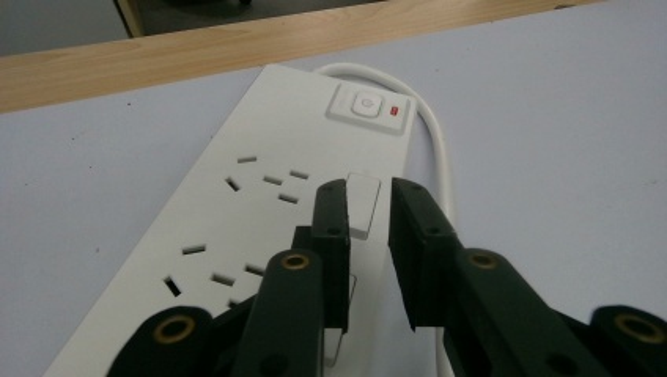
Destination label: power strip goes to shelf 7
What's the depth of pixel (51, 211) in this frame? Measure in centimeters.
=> 15.0 centimeters
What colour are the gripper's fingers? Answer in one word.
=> Black
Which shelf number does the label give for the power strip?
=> Shelf 7
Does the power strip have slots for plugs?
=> Yes, it has several slots for plugs.
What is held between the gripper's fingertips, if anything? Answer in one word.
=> Nothing
